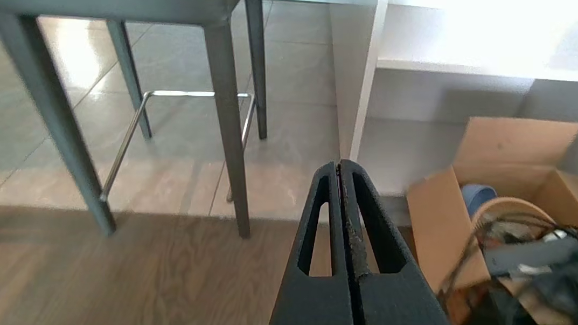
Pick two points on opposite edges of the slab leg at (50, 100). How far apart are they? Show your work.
Real span: about 50.5 cm
Opposite edges: (11, 14), (110, 233)
Span in pixels = sqrt((110 - 11)^2 + (233 - 14)^2) = 240 px
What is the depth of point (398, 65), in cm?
63.0
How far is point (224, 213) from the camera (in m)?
0.940
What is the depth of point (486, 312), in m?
0.561
